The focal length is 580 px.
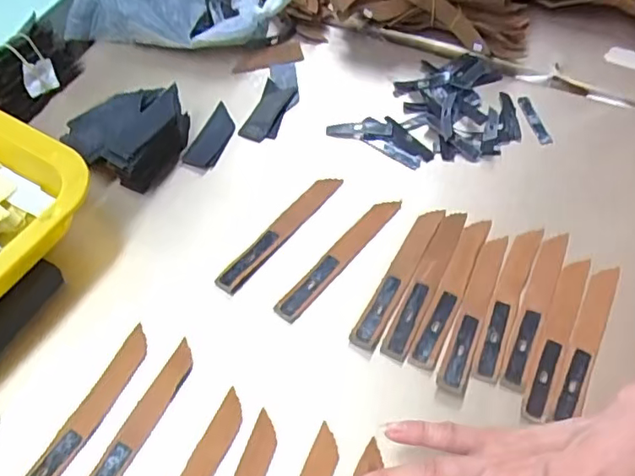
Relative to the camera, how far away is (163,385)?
1.153 ft

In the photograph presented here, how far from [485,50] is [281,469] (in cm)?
38.1

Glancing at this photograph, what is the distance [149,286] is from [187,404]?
0.086 meters

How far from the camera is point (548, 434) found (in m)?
0.298

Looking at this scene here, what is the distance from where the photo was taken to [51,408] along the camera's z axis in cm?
33.9

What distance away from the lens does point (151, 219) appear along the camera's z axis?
421 mm

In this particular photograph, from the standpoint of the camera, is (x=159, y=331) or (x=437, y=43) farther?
(x=437, y=43)

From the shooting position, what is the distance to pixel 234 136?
0.465 metres

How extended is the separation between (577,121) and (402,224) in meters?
0.183

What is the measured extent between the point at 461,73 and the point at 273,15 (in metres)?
0.176

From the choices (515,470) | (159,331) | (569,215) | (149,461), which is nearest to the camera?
(515,470)

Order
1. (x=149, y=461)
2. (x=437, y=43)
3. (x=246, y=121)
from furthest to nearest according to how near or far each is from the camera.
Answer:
(x=437, y=43), (x=246, y=121), (x=149, y=461)

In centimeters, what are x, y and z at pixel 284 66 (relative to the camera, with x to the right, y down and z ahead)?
(-2.9, -15.1, 50.6)

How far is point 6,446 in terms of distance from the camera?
329 millimetres

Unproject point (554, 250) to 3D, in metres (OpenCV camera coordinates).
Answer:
(0.166, 0.009, 0.405)

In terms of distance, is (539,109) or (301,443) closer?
(301,443)

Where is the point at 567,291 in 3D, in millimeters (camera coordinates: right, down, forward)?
(167, 36, 385)

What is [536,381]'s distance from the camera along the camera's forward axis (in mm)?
352

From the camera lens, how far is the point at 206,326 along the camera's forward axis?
0.371 metres

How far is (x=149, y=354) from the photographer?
14.19 inches

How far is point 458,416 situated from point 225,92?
31.9 centimetres

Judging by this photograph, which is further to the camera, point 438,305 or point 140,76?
point 140,76

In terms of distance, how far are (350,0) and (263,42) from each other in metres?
0.086
